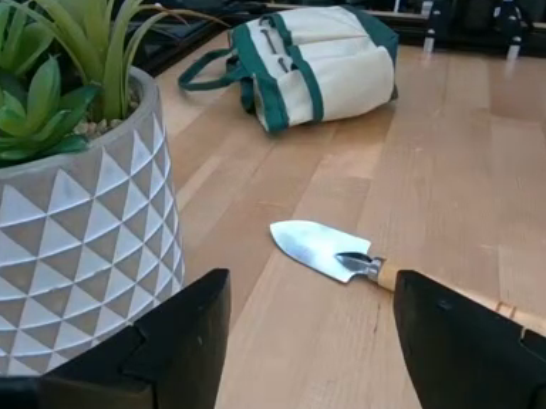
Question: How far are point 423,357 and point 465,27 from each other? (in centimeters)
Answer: About 65.3 centimeters

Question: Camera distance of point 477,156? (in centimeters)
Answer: About 40.9 centimeters

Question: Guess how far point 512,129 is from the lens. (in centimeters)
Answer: About 44.9 centimeters

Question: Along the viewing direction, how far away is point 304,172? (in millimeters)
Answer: About 388 millimeters

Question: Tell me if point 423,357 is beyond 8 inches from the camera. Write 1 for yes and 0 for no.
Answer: 0

